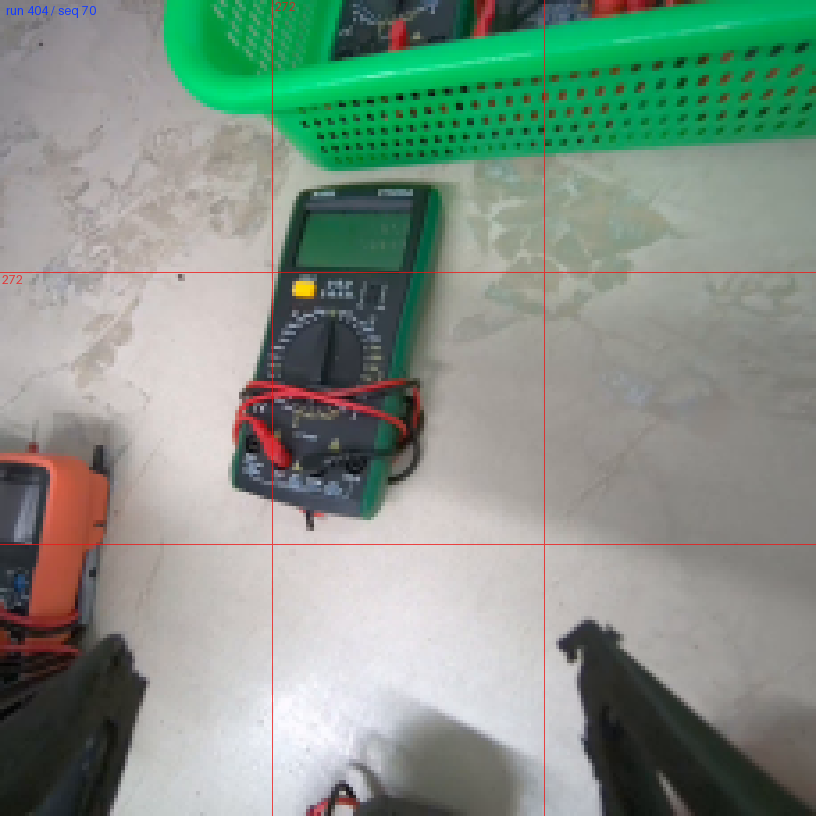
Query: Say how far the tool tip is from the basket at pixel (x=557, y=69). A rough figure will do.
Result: Close to 20 cm.
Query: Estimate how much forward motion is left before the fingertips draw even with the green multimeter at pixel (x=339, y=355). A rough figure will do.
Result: Still 16 cm.
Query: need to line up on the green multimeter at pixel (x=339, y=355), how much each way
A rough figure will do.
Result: 1 cm to the left and 0 cm up should do it.
